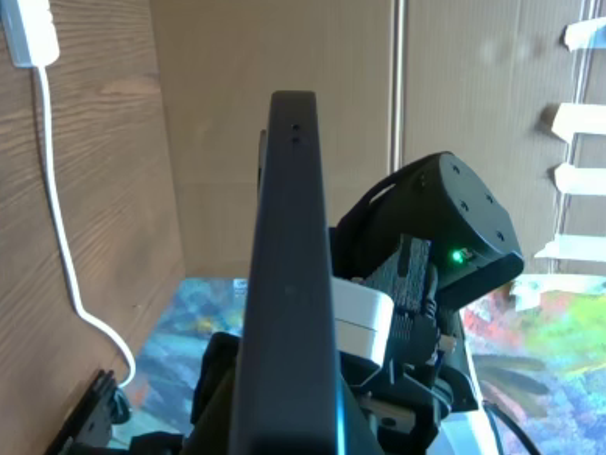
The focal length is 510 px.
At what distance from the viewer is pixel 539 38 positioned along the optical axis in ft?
2.876

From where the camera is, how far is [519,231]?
1015 millimetres

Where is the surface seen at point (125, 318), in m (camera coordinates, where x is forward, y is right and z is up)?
(0.772, -0.277, -0.142)

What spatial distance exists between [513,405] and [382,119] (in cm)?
71.9

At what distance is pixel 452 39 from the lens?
0.882 m

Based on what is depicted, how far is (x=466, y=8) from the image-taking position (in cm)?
86.3

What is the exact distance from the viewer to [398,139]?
0.953m

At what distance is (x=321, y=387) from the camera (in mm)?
64

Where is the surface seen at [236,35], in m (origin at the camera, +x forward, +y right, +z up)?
(0.893, -0.121, 0.346)

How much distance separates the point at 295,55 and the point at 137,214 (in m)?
0.394

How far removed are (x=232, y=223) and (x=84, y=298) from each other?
1.403ft

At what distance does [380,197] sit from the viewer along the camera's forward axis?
0.865 feet

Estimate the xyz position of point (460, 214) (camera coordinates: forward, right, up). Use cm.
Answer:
(23.7, 7.1, 0.6)

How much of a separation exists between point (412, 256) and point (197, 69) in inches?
30.89

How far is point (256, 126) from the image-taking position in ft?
3.135

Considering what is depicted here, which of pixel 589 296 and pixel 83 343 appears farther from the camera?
pixel 589 296

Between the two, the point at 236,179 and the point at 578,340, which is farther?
the point at 578,340

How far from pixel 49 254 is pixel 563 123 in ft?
2.837

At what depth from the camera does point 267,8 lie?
873mm

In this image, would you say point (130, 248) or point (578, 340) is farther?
point (578, 340)

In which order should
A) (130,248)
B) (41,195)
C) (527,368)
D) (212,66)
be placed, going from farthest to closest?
(527,368)
(212,66)
(130,248)
(41,195)

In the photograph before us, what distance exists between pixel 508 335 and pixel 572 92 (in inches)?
19.90

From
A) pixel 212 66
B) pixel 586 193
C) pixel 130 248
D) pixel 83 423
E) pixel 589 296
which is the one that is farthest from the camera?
pixel 589 296
